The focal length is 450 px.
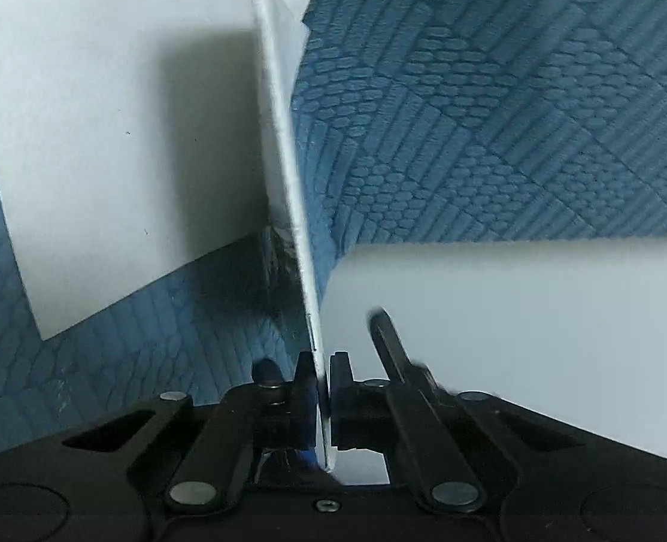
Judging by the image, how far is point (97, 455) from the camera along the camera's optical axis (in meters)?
0.065

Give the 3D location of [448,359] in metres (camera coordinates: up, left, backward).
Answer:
(-0.080, -0.103, -0.394)

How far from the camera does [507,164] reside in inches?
11.59

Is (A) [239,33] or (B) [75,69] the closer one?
(B) [75,69]

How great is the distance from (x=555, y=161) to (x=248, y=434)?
0.920 feet

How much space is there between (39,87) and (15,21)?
0.027 metres

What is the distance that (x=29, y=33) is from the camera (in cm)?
11.4

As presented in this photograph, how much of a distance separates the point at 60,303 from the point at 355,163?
235 mm

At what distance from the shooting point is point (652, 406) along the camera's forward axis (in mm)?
308

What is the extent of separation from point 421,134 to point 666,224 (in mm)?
215

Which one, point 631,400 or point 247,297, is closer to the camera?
point 247,297

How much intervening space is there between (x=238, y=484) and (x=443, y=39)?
9.80 inches

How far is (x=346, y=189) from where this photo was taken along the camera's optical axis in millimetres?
347

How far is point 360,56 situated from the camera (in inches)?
10.21

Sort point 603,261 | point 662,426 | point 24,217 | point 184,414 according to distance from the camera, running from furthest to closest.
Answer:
point 603,261
point 662,426
point 24,217
point 184,414

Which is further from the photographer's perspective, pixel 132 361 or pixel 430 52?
pixel 430 52

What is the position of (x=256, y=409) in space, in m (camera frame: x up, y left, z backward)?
(-0.031, 0.017, -0.096)

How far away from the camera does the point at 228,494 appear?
6.1cm

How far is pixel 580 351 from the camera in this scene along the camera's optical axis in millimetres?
355

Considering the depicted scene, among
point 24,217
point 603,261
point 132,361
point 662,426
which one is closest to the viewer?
point 24,217

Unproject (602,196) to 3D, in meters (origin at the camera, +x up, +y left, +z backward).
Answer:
(0.054, -0.198, -0.288)

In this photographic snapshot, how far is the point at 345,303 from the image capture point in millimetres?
450

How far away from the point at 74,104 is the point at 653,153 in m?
0.334
